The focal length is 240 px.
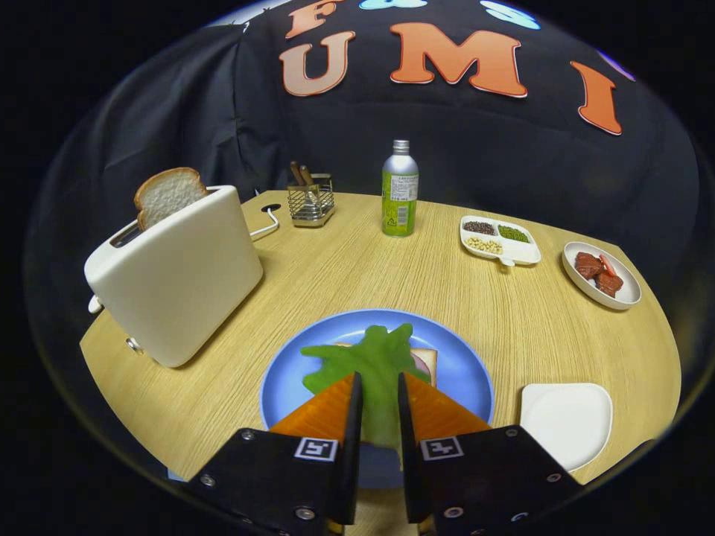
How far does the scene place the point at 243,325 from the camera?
283mm

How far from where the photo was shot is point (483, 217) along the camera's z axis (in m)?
0.470

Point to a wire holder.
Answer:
[311, 200]

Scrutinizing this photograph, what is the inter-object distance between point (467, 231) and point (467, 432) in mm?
418

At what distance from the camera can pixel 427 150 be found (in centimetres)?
57.1

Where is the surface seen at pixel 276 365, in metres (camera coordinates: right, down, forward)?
(-0.075, 0.098, 0.195)

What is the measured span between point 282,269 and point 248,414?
0.845 ft

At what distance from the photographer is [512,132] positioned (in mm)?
428

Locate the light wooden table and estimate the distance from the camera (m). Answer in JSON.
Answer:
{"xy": [359, 275], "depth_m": 0.355}

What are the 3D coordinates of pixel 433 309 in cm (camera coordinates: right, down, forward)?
(9.4, 5.9, 29.0)

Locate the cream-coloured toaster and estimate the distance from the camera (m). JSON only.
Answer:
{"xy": [184, 275], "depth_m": 0.207}

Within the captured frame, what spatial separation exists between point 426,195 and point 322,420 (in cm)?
69.1

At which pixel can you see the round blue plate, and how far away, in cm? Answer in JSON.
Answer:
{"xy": [292, 371], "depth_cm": 20.3}

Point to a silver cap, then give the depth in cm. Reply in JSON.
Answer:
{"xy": [402, 146], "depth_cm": 34.5}

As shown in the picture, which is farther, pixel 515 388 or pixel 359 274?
pixel 359 274

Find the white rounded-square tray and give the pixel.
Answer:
(567, 421)

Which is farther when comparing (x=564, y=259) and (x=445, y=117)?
(x=445, y=117)

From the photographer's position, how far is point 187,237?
7.98 inches

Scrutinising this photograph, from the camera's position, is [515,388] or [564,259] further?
[564,259]

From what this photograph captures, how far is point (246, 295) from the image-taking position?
31.3 cm

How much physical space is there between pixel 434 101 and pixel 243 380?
748 millimetres

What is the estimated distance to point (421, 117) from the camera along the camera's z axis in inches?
20.11

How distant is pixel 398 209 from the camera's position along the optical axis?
0.403 m
